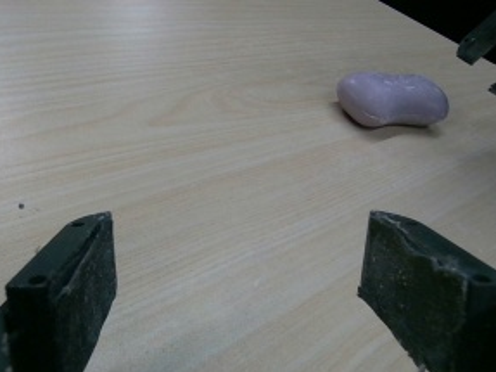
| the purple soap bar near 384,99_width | 3.7 cm |
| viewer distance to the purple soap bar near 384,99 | 28.0 cm |
